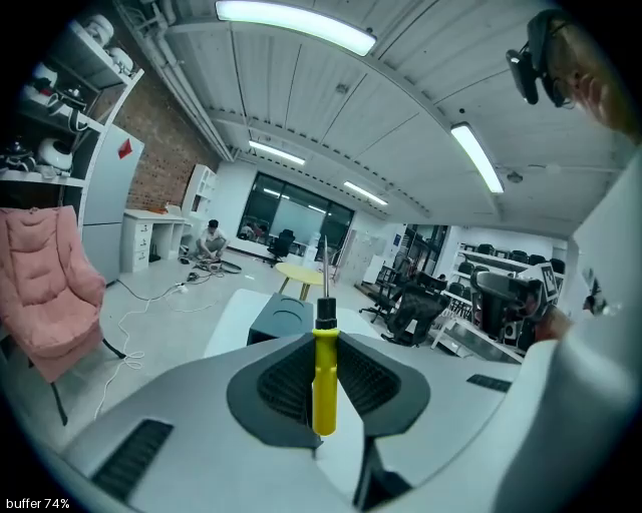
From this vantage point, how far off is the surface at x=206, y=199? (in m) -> 3.25 metres.
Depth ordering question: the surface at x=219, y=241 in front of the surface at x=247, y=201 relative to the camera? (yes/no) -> Yes.
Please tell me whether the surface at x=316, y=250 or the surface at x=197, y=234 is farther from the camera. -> The surface at x=316, y=250.
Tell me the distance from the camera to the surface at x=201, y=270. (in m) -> 2.22 metres.
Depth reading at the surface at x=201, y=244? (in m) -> 2.50 metres.
